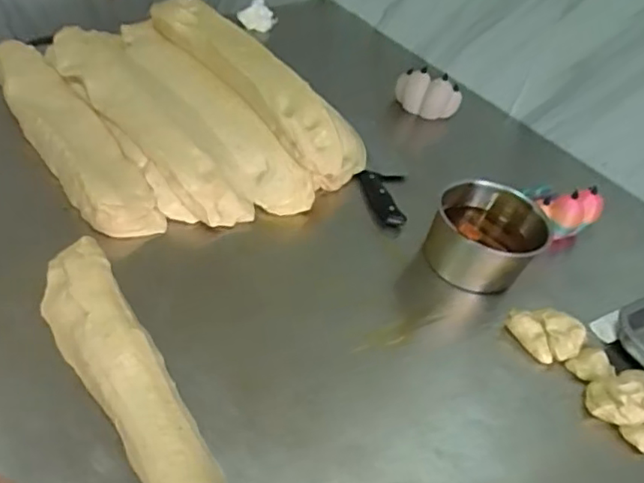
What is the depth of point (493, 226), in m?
0.809
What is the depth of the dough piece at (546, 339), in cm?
78.9
